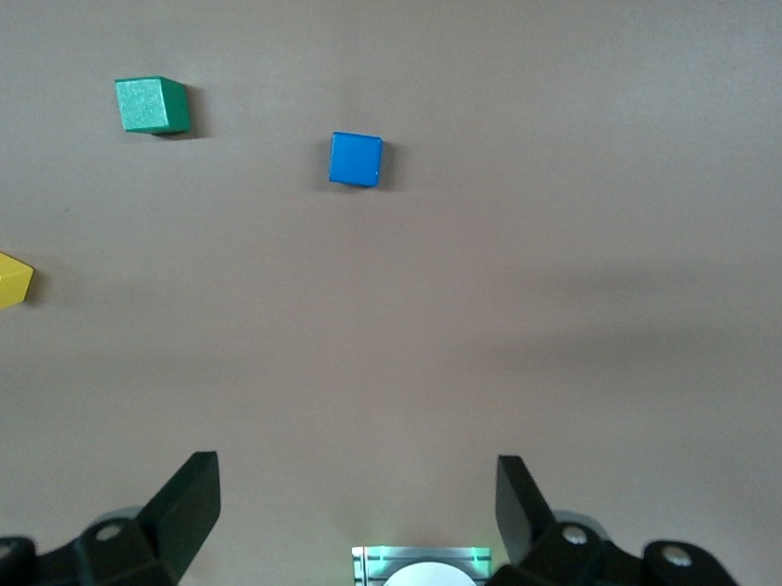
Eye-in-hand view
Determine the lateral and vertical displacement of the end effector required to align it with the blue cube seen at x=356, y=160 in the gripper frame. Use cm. 2.5 cm left, 15.9 cm up
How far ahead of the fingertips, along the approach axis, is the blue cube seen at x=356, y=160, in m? around 0.340 m
